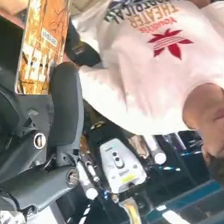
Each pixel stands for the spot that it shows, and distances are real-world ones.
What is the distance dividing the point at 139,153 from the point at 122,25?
1.269 meters

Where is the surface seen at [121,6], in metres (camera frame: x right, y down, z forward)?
(0.025, -0.346, 0.899)

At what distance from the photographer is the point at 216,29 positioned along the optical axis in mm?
901

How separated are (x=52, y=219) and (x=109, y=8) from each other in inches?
175.83

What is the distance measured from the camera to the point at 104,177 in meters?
1.860

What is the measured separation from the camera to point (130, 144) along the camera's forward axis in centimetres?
196.9

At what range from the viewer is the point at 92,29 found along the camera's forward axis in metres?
0.944

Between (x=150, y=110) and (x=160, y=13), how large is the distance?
31.6 cm

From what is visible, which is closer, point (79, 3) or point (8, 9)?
point (8, 9)

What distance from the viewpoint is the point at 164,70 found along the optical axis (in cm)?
82.4

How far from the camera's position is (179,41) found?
0.850 meters

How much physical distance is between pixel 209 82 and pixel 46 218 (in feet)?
14.702

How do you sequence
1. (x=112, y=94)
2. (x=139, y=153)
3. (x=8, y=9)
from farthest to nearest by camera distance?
(x=139, y=153) > (x=112, y=94) > (x=8, y=9)

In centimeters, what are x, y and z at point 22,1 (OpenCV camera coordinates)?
(-18.3, -22.6, 51.6)

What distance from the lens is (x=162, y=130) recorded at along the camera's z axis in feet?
2.792

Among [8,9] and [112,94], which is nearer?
[8,9]

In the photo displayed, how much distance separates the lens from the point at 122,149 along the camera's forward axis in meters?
1.856

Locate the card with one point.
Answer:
(44, 33)
